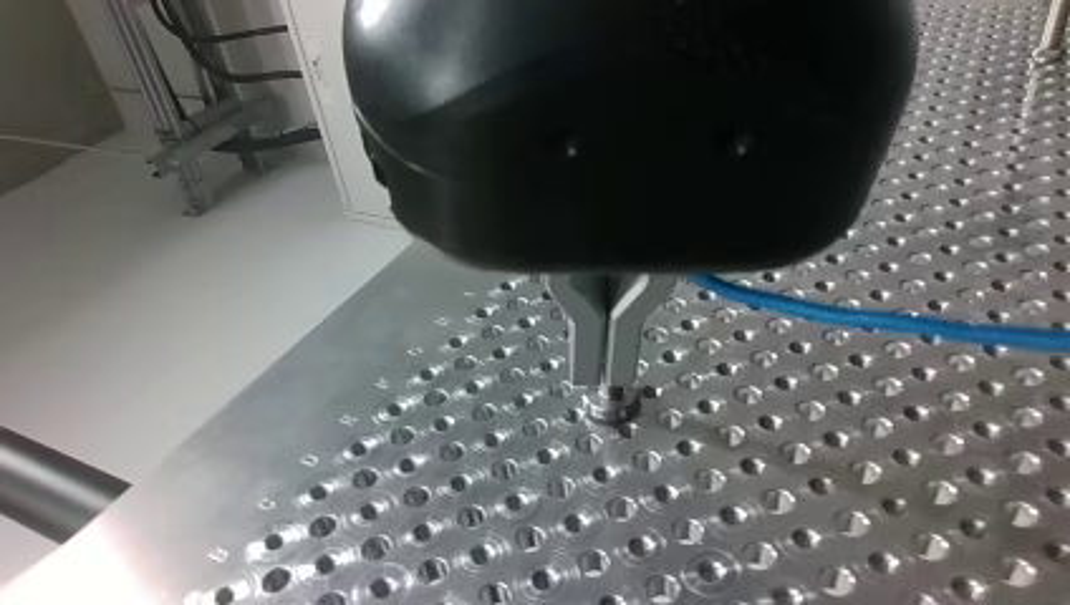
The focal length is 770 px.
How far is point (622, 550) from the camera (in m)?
0.216
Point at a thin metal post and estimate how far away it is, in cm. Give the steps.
Location: (56, 492)
Endpoints: (33, 528), (65, 457)
Size in pixels = √((65 - 33)² + (528 - 457)²) = 78 px
Actual size ≈ 3.0 cm
Depth = focal length × actual size / size in pixels = 770 × 3.0 / 78 = 29.6 cm
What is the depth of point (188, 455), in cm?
26.5
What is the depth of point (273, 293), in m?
1.653
